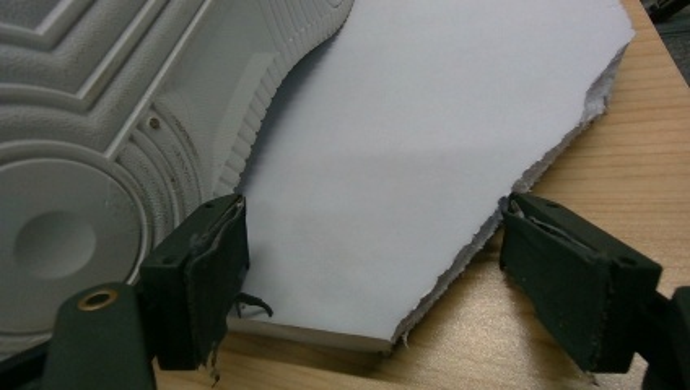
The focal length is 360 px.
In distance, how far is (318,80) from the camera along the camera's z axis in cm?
15.3

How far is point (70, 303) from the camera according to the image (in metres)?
0.061

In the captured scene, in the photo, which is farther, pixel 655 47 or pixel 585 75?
pixel 655 47

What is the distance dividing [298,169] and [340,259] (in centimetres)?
4.0

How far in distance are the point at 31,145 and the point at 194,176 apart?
37 millimetres

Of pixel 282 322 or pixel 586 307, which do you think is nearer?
pixel 586 307

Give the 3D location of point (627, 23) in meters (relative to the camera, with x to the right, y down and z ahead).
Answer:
(0.097, -0.059, 0.121)

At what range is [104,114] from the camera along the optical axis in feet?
0.241

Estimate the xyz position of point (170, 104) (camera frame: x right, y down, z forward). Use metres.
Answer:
(-0.043, -0.022, 0.088)

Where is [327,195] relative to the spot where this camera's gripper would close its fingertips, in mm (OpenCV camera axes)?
(-14, -6, 2)

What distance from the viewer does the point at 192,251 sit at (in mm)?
66

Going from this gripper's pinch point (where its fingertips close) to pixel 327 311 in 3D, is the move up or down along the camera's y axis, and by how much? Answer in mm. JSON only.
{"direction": "down", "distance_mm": 24}

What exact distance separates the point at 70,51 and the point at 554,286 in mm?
105

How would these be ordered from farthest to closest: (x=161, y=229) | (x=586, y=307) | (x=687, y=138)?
(x=687, y=138), (x=161, y=229), (x=586, y=307)

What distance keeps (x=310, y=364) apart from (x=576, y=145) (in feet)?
0.372

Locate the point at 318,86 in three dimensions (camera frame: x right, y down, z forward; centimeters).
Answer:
(-1.1, -4.6, 15.1)

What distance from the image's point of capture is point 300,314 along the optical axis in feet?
0.306

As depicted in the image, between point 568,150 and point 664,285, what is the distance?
4.9cm

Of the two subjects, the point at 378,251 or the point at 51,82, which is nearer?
the point at 51,82

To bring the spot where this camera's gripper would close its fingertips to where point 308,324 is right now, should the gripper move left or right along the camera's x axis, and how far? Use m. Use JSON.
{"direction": "left", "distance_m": 0.018}

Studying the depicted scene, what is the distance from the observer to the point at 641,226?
99 mm

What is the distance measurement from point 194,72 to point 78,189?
42mm

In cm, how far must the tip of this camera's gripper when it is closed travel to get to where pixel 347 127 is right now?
3.7

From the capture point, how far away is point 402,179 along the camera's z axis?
0.360 ft

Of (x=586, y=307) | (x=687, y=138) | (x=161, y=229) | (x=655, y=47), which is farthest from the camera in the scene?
(x=655, y=47)

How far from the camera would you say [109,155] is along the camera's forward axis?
0.075 m

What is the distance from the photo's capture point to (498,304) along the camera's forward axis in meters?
0.098
